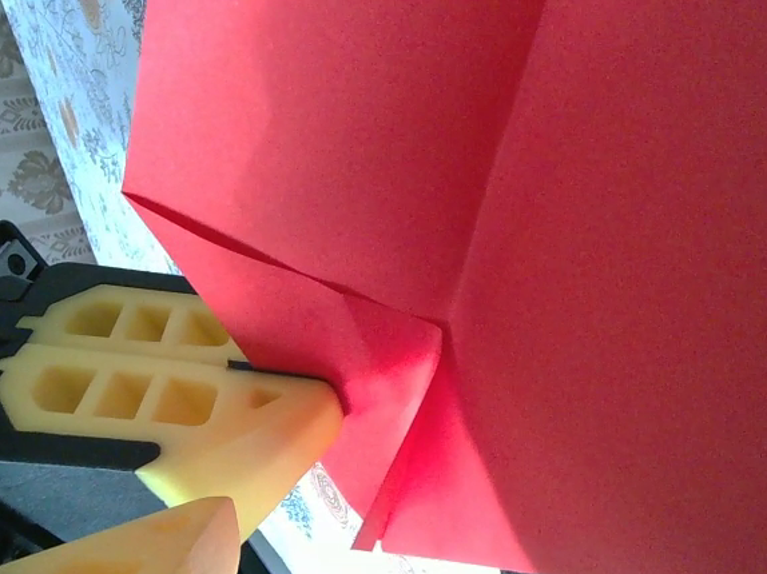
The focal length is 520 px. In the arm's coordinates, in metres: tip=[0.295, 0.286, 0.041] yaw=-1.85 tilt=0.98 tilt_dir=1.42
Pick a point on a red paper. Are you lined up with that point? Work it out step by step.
Red paper: pixel (579, 235)
Where the gripper would land if lowered vertically: (439, 476)
Offset right in the picture ≈ 0.015 m
Offset up in the picture ≈ 0.053 m
Picture right, in the arm's axes = (cos(yaw), sin(yaw)) = (cos(-1.85), sin(-1.85)) = (-0.276, -0.961)
Picture up, in the arm's axes = (-sin(yaw), cos(yaw)) = (0.961, -0.276)
Move = offset right * picture right + offset up * picture up = 0.015 * (-0.276, -0.961) + 0.053 * (0.961, -0.276) = (0.047, -0.029) m
Target = tip + move = (0.295, 0.286) + (0.047, -0.029) = (0.342, 0.257) m
Distance to move = sqrt(0.047^2 + (-0.029)^2) = 0.055 m
Lined up (within 0.02 m)? 0.055 >= 0.02, so no
